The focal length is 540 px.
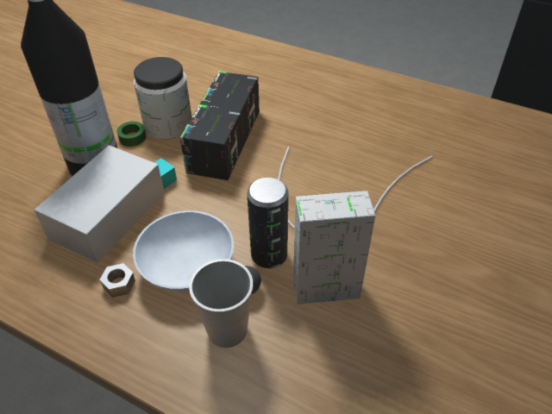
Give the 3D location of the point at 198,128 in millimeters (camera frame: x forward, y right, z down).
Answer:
(862, -123, -125)

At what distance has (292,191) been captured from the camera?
0.88m

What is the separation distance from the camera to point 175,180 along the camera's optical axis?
35.09 inches

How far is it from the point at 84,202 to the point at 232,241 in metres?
0.22

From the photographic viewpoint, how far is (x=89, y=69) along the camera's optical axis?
2.549ft

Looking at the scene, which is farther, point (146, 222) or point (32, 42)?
point (146, 222)

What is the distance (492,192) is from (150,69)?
59.6 centimetres

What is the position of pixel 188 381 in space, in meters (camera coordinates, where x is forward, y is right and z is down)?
(0.651, -0.106, 0.211)

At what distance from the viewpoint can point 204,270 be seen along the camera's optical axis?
0.65 metres

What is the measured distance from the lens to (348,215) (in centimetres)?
61.1

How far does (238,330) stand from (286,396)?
0.10 metres

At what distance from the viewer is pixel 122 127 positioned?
0.96m

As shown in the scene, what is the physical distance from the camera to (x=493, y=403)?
63.1cm

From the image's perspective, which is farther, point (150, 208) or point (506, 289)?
point (150, 208)

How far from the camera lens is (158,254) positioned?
2.541ft

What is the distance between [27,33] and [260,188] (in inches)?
14.90

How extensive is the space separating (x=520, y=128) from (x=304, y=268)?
1.833 feet

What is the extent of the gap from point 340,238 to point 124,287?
303 millimetres

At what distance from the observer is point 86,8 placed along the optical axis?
51.79 inches

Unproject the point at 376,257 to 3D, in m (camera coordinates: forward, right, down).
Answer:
(0.780, 0.145, 0.073)

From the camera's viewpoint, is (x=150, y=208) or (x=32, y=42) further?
(x=150, y=208)
